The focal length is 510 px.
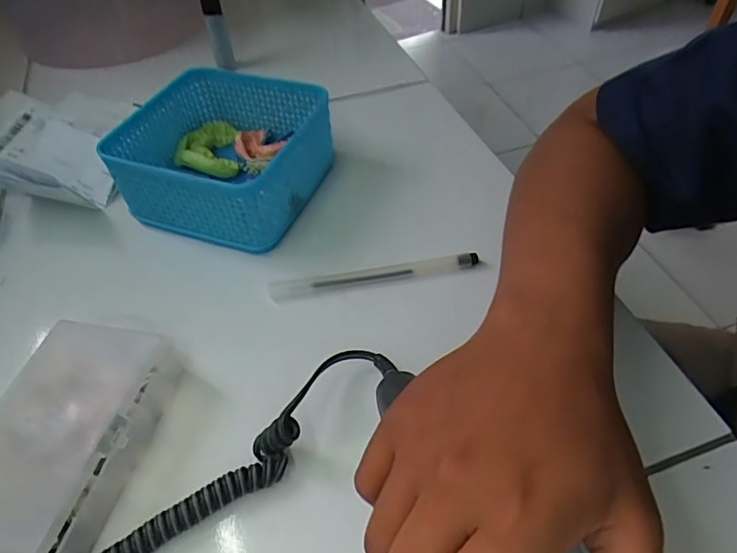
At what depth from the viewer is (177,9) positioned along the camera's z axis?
51.7 centimetres

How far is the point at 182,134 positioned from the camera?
429 mm

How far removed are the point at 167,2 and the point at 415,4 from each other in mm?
2085

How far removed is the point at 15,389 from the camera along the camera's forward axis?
0.268m

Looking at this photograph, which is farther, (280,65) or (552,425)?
(280,65)

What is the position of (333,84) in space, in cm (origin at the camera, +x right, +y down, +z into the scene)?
(-5.5, -30.0, 80.3)

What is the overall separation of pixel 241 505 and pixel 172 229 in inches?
8.32

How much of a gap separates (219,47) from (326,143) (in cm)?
21.9

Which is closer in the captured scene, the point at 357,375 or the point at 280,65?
the point at 357,375

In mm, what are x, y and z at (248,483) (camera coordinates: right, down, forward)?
(-60, 105, 258)

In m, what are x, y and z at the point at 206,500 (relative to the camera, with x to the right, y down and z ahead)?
(-0.079, 0.110, 0.252)

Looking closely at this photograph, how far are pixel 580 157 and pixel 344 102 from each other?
0.863ft

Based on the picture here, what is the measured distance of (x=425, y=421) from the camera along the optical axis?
203 millimetres

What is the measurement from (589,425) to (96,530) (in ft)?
0.764

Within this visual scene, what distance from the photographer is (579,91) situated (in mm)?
2086

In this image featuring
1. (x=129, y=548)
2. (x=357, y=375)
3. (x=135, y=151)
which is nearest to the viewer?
(x=129, y=548)

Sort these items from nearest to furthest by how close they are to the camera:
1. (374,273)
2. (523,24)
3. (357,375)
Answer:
(357,375) < (374,273) < (523,24)

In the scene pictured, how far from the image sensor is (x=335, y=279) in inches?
13.48

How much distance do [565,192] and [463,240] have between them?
19.3 centimetres

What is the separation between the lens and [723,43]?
0.272 m

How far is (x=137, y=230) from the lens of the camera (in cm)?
39.4

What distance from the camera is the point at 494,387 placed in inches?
8.08

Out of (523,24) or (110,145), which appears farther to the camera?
(523,24)
